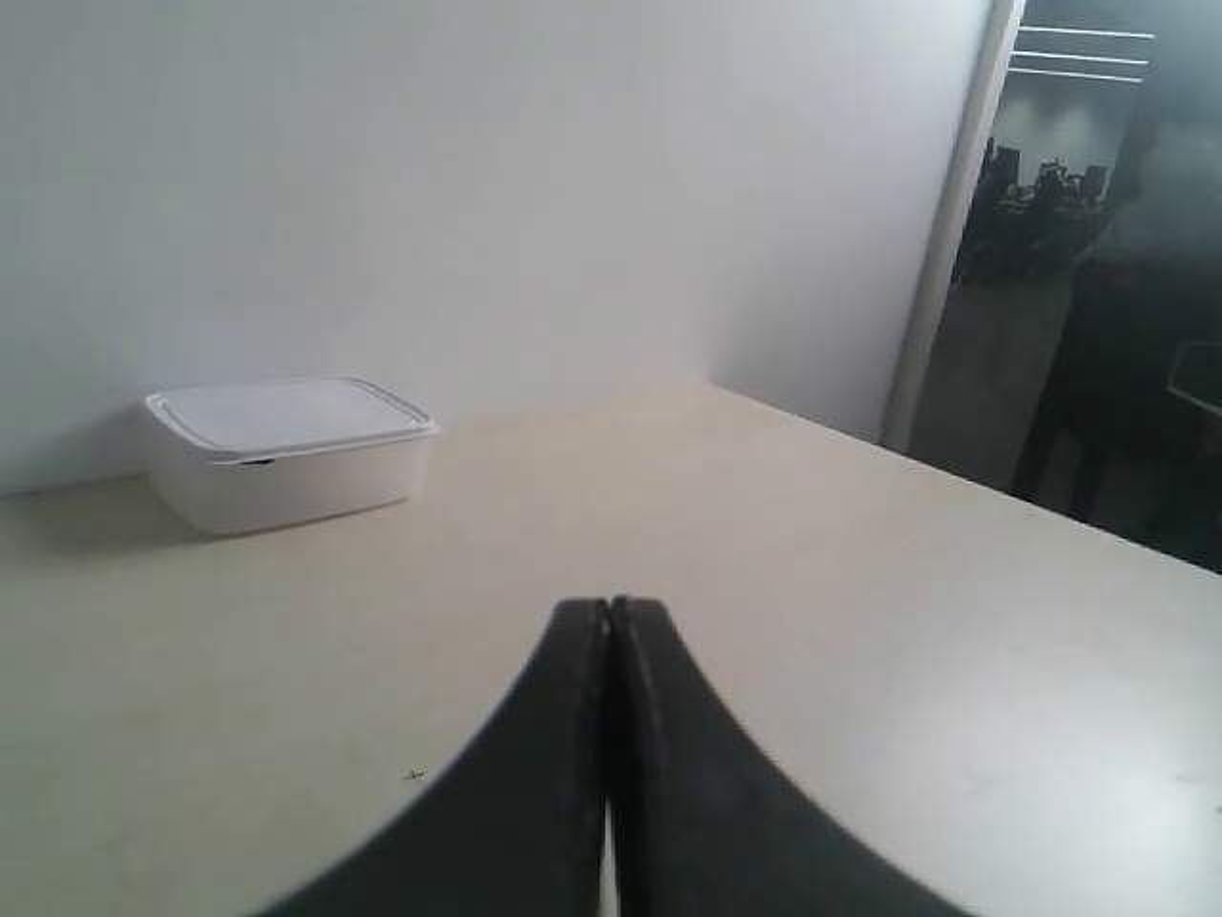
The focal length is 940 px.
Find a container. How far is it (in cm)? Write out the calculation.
Position in the image: (285, 447)
Edges: (145, 466), (428, 443)
Span in pixels = sqrt((428 - 145)^2 + (466 - 443)^2) = 284 px
Actual span: about 19.6 cm
Depth = focal length * actual span / span in pixels = 940 * 19.6 / 284 = 64.9 cm
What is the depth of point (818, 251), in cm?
126.0
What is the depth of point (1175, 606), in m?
0.747
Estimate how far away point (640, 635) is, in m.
0.104
